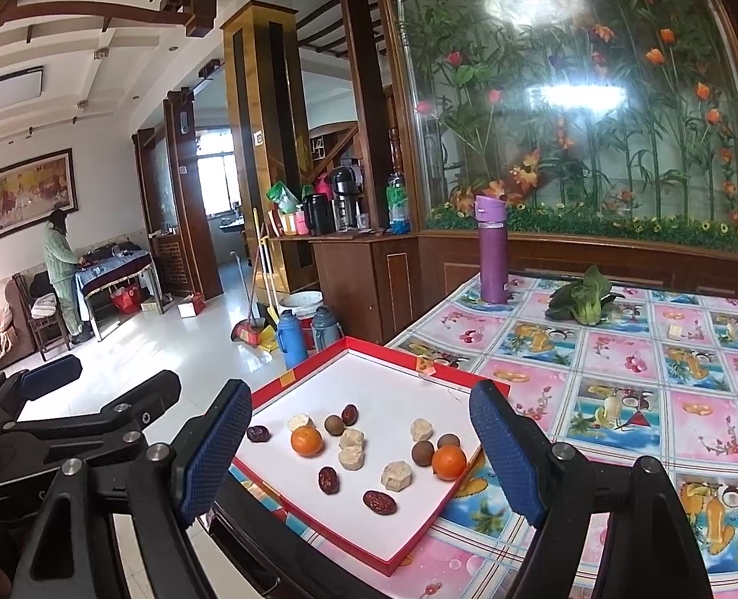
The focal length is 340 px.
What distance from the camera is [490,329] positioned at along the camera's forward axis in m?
0.570

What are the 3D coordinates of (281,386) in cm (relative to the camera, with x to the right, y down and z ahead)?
(-11.5, 11.5, 42.3)

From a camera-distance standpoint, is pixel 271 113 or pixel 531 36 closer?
pixel 531 36

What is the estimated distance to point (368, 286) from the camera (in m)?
1.761

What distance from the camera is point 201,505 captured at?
2.58 inches

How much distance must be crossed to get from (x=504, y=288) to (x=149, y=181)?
491.6 cm

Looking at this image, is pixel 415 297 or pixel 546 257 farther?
pixel 415 297

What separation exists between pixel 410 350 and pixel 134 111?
5.183m

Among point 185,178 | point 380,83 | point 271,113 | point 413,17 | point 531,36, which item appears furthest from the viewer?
point 185,178

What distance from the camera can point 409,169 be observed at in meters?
1.575

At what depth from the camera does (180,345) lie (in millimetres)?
2382

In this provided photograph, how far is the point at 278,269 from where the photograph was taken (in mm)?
2266

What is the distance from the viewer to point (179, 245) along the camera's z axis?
11.305 ft

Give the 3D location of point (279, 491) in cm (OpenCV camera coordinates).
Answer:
(-8.6, 18.7, 27.9)

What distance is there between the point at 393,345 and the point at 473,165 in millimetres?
1234

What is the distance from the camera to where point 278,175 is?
2.084m

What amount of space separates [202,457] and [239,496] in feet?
0.876

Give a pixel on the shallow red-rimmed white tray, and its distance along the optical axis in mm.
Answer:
[373, 536], 230 mm
